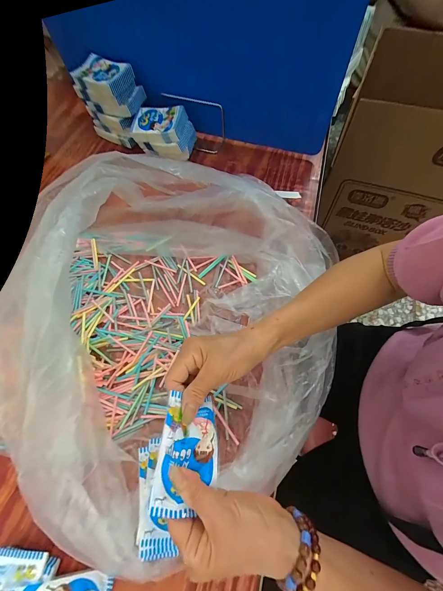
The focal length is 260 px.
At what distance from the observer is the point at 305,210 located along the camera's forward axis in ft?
1.637

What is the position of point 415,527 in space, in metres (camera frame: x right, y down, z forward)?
(0.218, 0.260, 0.287)

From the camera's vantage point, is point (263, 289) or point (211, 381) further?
point (263, 289)

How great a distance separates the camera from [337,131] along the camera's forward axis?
1396mm

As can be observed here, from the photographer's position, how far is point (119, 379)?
1.250 feet

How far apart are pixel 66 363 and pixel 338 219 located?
0.888 metres

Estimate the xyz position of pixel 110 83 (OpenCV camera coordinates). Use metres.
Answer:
(-0.209, -0.401, 0.484)

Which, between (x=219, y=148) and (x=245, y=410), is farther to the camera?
(x=219, y=148)

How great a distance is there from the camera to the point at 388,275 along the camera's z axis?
0.322m

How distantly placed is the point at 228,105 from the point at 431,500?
657 mm

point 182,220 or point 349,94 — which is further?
point 349,94

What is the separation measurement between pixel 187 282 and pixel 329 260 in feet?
0.786

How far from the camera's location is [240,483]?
12.35 inches

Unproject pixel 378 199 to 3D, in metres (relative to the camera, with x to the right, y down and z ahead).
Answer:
(0.460, -0.280, 0.749)

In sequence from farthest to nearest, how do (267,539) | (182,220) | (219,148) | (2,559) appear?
(219,148) → (182,220) → (2,559) → (267,539)

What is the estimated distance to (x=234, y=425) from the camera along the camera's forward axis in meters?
0.356

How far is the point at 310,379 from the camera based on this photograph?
0.342 metres

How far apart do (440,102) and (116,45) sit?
97.6 centimetres

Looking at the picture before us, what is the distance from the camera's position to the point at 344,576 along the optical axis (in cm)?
21.5

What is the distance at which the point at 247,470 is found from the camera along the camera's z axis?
1.041 feet

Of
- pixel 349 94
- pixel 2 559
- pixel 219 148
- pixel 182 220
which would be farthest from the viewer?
pixel 349 94

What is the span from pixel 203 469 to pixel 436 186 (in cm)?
105.7

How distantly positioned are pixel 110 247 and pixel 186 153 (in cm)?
26.0
